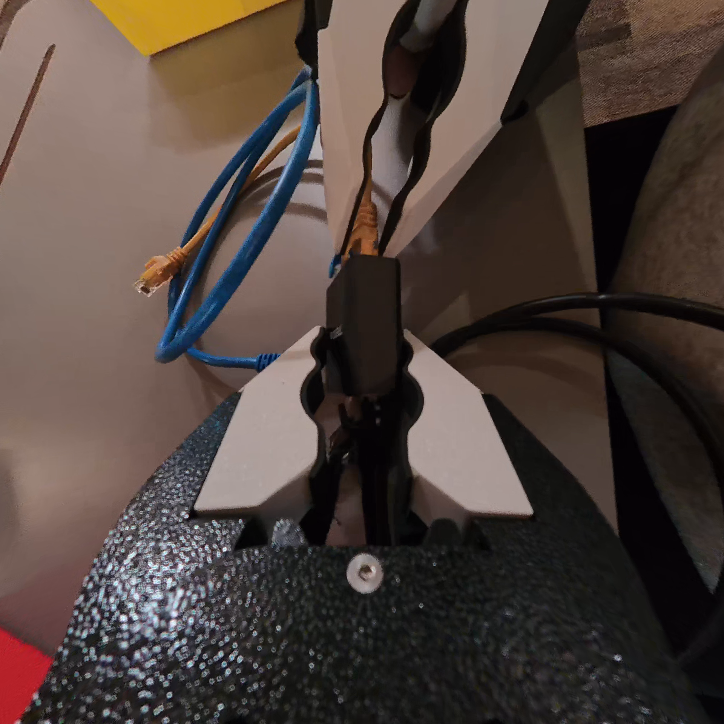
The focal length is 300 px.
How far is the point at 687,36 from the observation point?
2.591ft

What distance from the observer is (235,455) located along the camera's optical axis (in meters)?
0.074

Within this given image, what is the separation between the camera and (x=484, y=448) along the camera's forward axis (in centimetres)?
7.6

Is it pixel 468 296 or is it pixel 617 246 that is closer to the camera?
pixel 468 296

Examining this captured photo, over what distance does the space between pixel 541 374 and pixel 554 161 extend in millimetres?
109

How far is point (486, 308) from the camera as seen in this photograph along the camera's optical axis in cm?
14.7

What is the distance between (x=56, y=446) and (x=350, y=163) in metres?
0.281

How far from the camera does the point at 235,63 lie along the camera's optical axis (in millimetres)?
263

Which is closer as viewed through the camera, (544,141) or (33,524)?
(544,141)

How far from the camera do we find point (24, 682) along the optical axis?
0.159 meters

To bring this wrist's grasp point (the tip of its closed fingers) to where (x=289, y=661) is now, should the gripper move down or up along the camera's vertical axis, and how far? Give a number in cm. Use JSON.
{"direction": "down", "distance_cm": 5.5}

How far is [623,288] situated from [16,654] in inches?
15.80

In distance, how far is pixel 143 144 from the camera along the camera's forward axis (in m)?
0.281

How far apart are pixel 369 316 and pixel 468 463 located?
58mm

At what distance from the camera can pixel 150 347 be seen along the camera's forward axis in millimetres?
215

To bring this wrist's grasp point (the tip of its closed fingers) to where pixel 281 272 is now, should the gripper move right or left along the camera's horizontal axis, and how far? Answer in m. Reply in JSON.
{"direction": "left", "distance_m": 0.052}

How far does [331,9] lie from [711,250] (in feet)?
0.609

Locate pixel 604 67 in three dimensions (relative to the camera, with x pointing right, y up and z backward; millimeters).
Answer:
(677, 823, -848)

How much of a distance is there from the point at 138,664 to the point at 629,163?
31.3cm

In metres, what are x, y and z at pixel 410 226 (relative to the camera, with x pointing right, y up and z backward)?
(0.019, 0.052, -0.117)

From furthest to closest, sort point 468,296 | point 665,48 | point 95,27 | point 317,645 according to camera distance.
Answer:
point 665,48
point 95,27
point 468,296
point 317,645

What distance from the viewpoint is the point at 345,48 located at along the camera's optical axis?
0.309 ft

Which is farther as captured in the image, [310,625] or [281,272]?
[281,272]

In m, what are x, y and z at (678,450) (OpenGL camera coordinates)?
(0.156, -0.044, -0.150)

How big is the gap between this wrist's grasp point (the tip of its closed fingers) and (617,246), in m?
0.170

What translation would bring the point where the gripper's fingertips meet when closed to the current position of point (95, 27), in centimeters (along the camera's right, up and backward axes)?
(-33.4, 40.3, -22.8)

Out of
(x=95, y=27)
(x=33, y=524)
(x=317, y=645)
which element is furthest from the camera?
(x=95, y=27)
